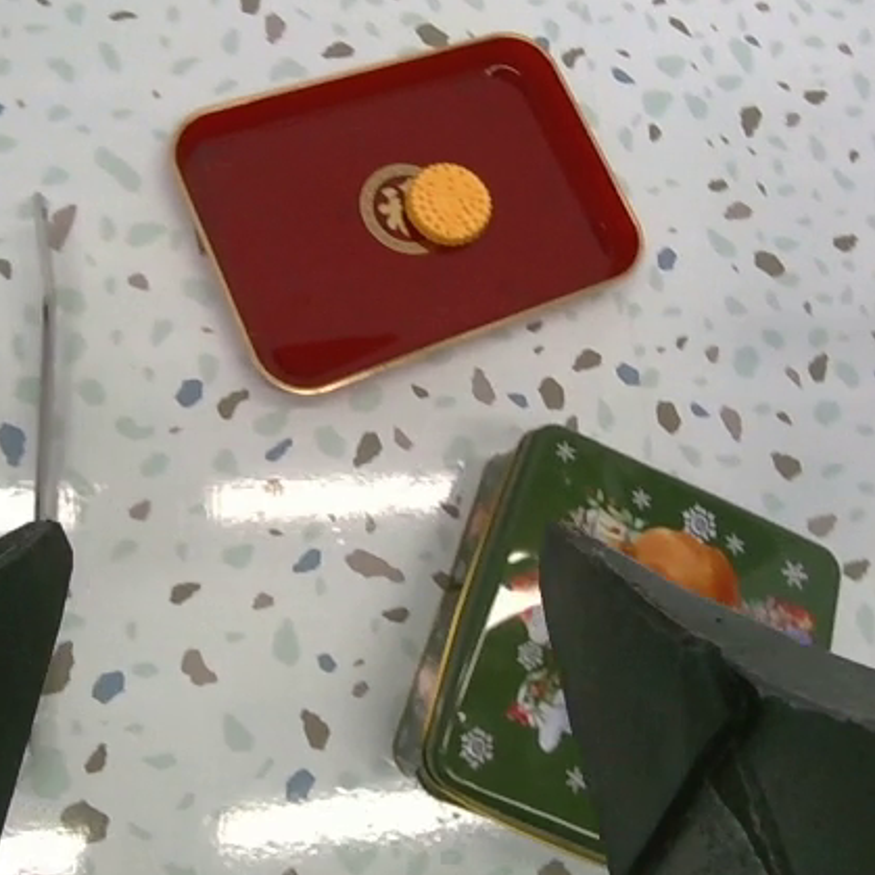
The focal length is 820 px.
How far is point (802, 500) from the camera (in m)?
0.466
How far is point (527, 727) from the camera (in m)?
0.335
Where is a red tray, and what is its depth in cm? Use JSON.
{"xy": [293, 176], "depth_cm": 45.4}
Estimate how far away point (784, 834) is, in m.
0.069
